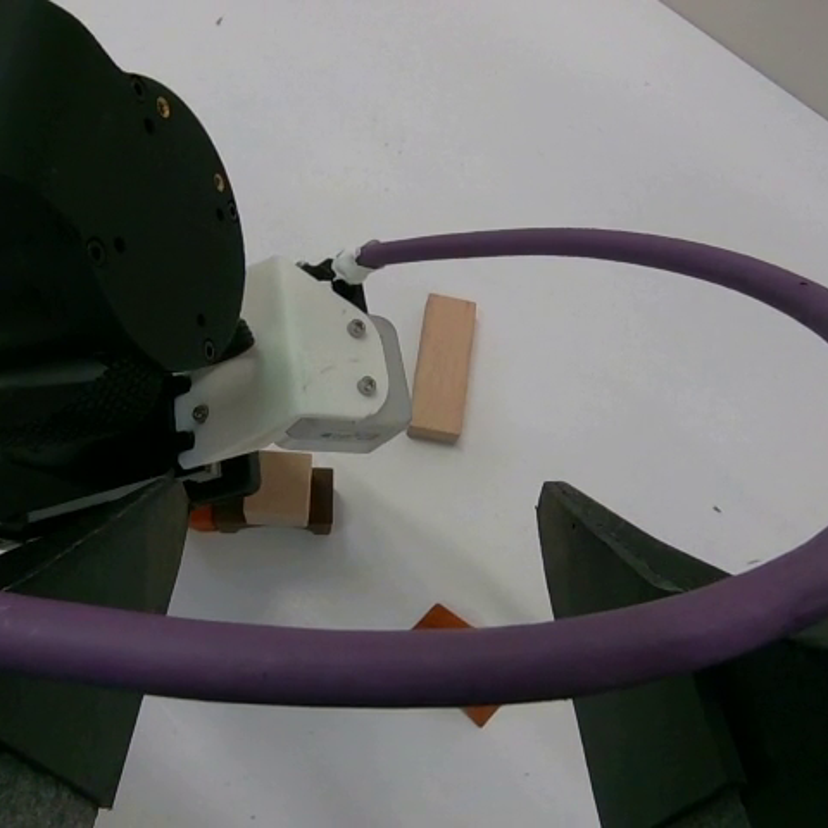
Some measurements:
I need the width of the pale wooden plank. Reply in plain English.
The width across the pale wooden plank works out to 3 cm.
